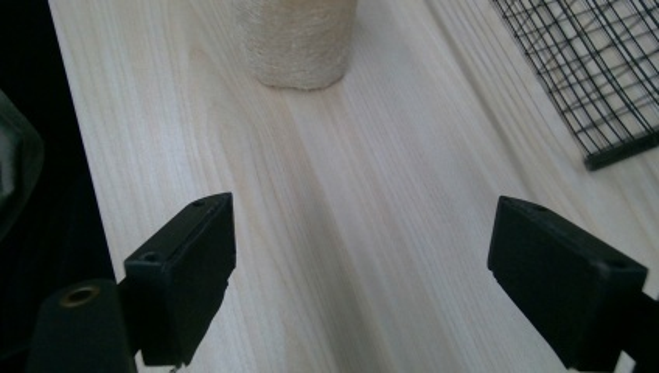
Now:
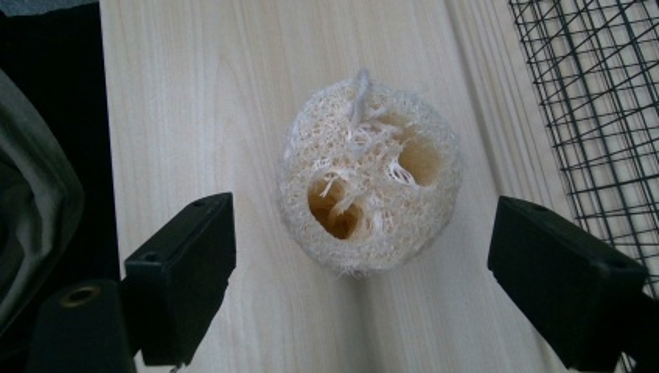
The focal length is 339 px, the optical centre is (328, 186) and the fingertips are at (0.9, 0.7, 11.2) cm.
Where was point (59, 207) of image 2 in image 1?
[18, 149]
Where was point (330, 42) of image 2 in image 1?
out of view
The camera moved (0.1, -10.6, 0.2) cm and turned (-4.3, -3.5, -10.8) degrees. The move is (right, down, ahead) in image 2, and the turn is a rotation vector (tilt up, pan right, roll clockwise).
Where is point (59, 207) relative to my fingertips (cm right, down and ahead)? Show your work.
Same point in image 1: (18, 149)
Lens distortion: small
Without the rotation = (18, 149) rotated by (4.3, 3.5, 10.8) degrees = (63, 72)
Parallax in y = 72 - 207 = -135 px
Pixels from centre = 72 - 186 = -114 px
Depth = (focal length * move down - pixels from centre * move ahead) / parallax = (339 * (-10.6) - (-114) * 0.2) / (-135) = (-3593.4 - (-22.8)) / (-135) = -3570.6 / (-135) = 26.4 cm
Right of the camera: about -21.2 cm
Down from the camera: about 1.7 cm
From the fingertips = (right, down, depth) - fingertips = (-21.2, 1.7, 26.4) - (0.9, 0.7, 11.2) = (-22.1, 1.0, 15.2) cm
If I closed now, would that point be between the fingertips? no
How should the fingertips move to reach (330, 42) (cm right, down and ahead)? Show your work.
Same point in image 1: out of view, so can't triangulate
Depth: about 20.0 cm
Right of the camera = (x - centre x) * depth / focal length = (330 - 328) * 20.0 / 339 = 0.1 cm
Down from the camera = (y - centre y) * depth / focal length = (42 - 186) * 20.0 / 339 = -8.5 cm
From the fingertips = (right, down, depth) - fingertips = (0.1, -8.5, 20.0) - (0.9, 0.7, 11.2) = (-0.8, -9.2, 8.8) cm
If I closed now, would that point be between the fingertips? no
